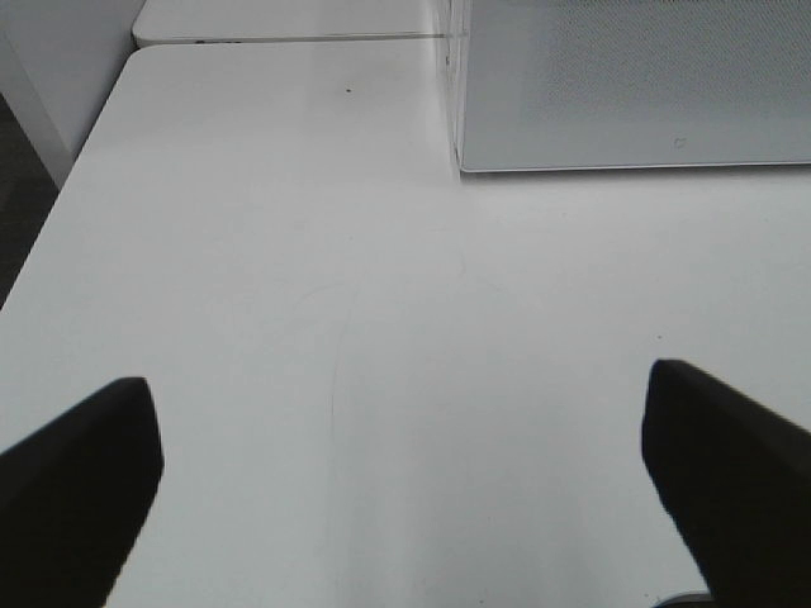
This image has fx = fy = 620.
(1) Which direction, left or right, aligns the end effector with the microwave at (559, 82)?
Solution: right
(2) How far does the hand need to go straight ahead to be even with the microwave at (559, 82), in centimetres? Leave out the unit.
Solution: 37.7
